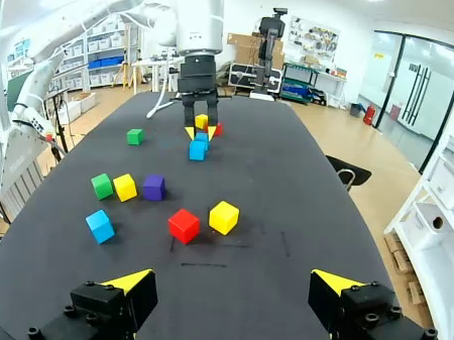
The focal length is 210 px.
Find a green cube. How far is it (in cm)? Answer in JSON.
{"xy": [103, 185], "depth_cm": 30.4}
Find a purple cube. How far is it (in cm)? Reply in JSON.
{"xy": [154, 183], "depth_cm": 32.1}
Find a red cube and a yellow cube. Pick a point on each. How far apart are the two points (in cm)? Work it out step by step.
Red cube: at (184, 223), depth ≈ 27.1 cm
Yellow cube: at (224, 216), depth ≈ 29.1 cm
Offset across the image ≈ 5.2 cm
Depth offset = 29.1 − 27.1 = 2.0 cm
Total distance = √(offset across the image² + depth offset²) = √(5.2² + 2.0²) = 5.6 cm
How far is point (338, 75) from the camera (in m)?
3.915
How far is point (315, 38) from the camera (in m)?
3.419
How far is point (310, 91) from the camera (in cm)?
393.7
